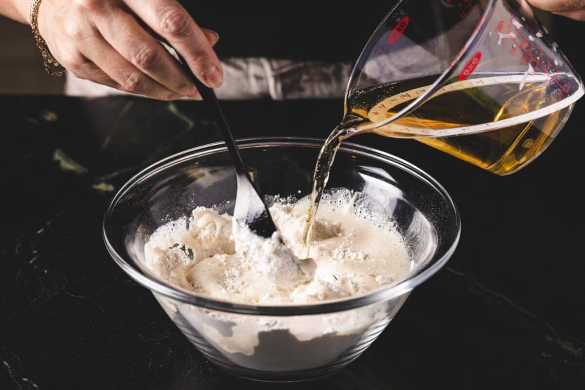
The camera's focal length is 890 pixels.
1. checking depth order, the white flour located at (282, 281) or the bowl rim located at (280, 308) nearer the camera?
The bowl rim, by the look of it.
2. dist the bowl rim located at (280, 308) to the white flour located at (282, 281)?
About 90 millimeters apart.
